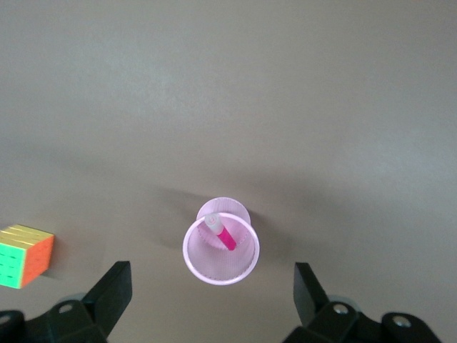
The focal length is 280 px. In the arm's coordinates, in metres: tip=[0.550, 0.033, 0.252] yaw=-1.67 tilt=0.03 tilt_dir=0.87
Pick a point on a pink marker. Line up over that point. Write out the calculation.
Pink marker: at (211, 219)
Spot straight below the gripper: (227, 206)
Gap right in the picture: about -0.016 m
Gap up in the picture: about -0.001 m
Picture right, in the arm's axes = (cos(yaw), sin(yaw)) = (cos(-1.67), sin(-1.67)) = (-0.099, -0.995)
Picture up, in the arm's axes = (-sin(yaw), cos(yaw)) = (0.995, -0.099)
Move = gap right * picture right + gap up * picture up = -0.016 * (-0.099, -0.995) + (-0.001) * (0.995, -0.099) = (0.001, 0.016) m
Goal = tip + move = (0.550, 0.033) + (0.001, 0.016) = (0.551, 0.049) m
Distance to move = sqrt(0.001^2 + 0.016^2) = 0.016 m
Lined up already (within 0.02 m)? 0.016 < 0.02, so yes
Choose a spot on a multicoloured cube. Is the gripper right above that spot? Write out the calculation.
Multicoloured cube: at (26, 246)
Spot straight below the gripper: (227, 206)
Gap right in the picture: about -0.279 m
Gap up in the picture: about -0.046 m
Picture right, in the arm's axes = (cos(yaw), sin(yaw)) = (cos(-1.67), sin(-1.67)) = (-0.099, -0.995)
Picture up, in the arm's axes = (-sin(yaw), cos(yaw)) = (0.995, -0.099)
Move = gap right * picture right + gap up * picture up = -0.279 * (-0.099, -0.995) + (-0.046) * (0.995, -0.099) = (-0.018, 0.282) m
Goal = tip + move = (0.550, 0.033) + (-0.018, 0.282) = (0.532, 0.315) m
Distance to move = sqrt((-0.018)^2 + 0.282^2) = 0.283 m
Lined up (within 0.02 m)? 0.283 >= 0.02, so no
